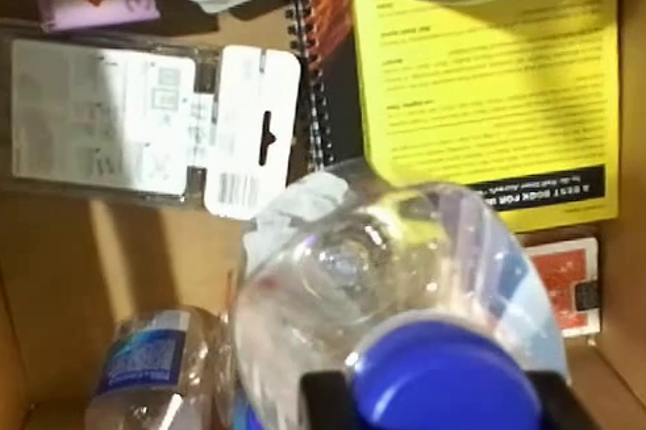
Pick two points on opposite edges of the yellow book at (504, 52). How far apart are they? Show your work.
Real size ≈ 14.1 cm
Opposite edges: (357, 54), (616, 52)
Apparent size = √((616 - 357)² + (54 - 52)²) = 259 px
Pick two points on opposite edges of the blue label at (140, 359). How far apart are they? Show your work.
Real size ≈ 4.5 cm
Opposite edges: (106, 363), (182, 355)
Apparent size = √((182 - 106)² + (363 - 355)²) = 76 px
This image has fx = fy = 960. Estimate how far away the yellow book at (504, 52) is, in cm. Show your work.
Depth = focal length × real size / apparent size = 960 × 14.1 / 259 = 52.3 cm
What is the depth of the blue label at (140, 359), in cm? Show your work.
Depth = focal length × real size / apparent size = 960 × 4.5 / 76 = 56.8 cm
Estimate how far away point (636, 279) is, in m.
0.545
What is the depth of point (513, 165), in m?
0.552
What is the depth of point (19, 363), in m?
0.639
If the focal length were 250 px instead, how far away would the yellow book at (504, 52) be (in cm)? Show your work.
Depth = focal length × real size / apparent size = 250 × 14.1 / 259 = 13.6 cm
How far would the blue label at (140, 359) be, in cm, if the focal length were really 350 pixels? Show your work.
Depth = focal length × real size / apparent size = 350 × 4.5 / 76 = 20.7 cm
